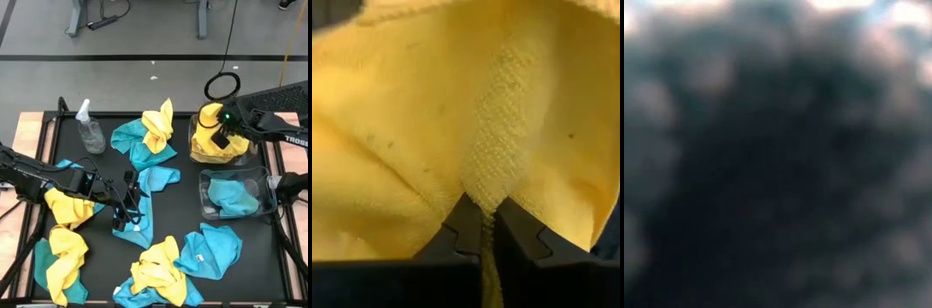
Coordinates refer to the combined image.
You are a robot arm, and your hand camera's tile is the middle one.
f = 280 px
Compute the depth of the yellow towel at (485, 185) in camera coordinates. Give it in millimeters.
91 mm.

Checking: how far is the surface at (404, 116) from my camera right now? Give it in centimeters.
11.5 cm.

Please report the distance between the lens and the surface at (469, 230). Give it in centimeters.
7.3 cm.

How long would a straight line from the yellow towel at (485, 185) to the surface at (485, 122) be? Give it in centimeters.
2.1 cm.

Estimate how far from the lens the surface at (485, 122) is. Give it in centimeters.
9.2 cm.

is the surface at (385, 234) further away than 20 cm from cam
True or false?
False.

